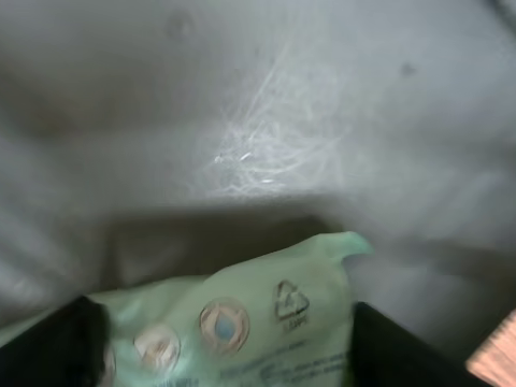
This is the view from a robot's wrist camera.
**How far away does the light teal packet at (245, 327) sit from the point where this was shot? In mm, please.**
approximately 75 mm

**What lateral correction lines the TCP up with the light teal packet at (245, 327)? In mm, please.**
right 6 mm

